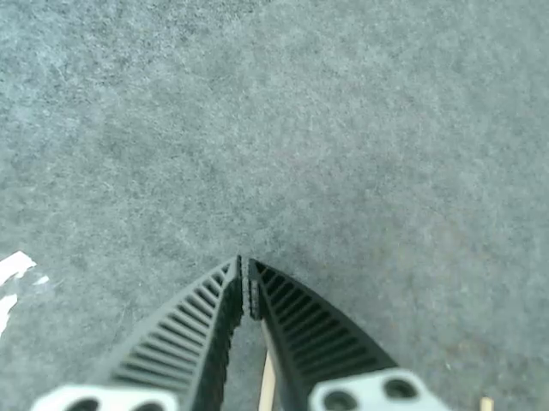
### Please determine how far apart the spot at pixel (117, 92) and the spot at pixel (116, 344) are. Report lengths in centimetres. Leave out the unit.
10.6

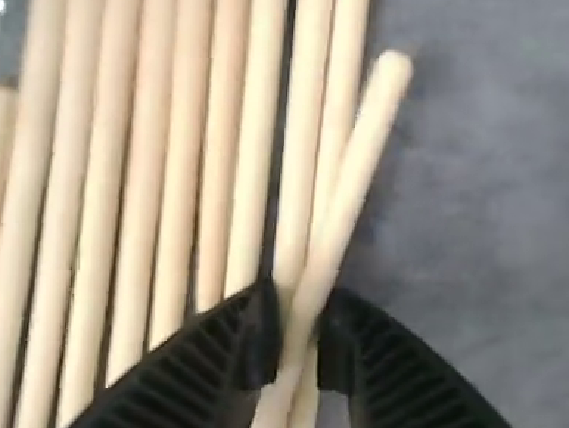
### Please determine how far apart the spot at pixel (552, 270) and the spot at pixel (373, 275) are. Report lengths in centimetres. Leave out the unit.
3.4

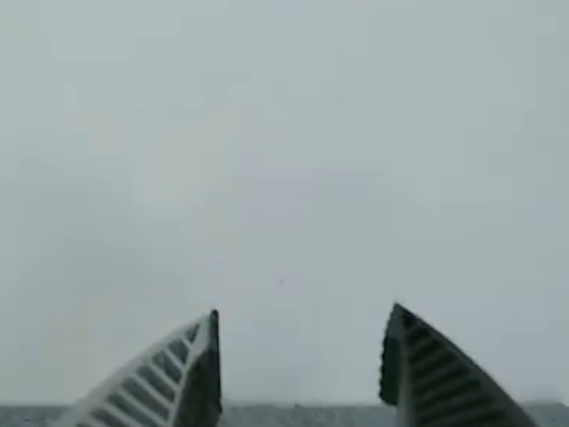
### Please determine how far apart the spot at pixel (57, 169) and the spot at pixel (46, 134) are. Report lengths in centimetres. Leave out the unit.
2.2

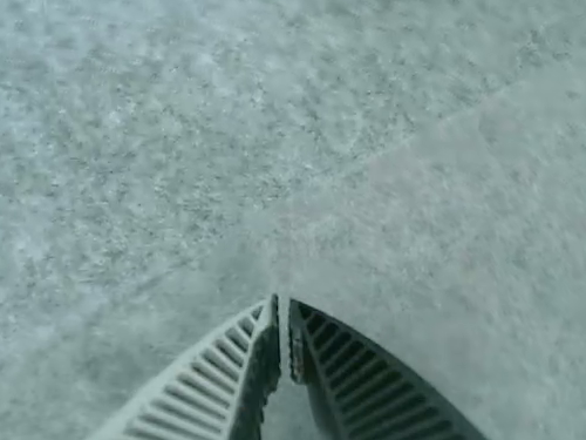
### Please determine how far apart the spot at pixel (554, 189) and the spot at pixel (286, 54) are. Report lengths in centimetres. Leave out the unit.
14.9

